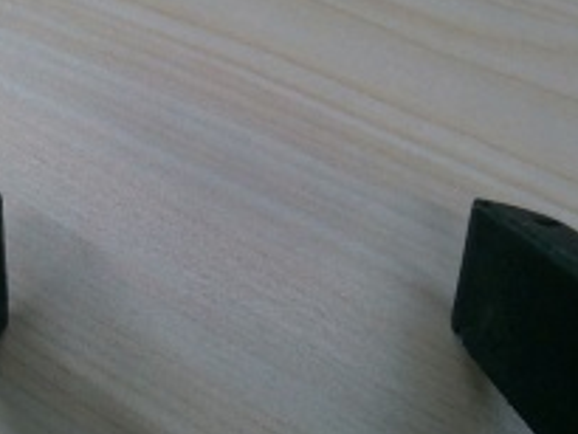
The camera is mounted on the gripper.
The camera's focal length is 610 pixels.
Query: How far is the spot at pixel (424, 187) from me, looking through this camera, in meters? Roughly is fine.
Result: 0.12m.
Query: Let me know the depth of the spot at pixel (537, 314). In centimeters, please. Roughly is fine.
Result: 8cm.
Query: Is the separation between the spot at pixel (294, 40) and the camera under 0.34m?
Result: Yes.
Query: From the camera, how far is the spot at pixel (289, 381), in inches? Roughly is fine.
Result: 4in.
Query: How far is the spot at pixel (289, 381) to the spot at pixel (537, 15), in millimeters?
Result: 102mm.
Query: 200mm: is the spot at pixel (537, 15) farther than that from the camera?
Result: No.
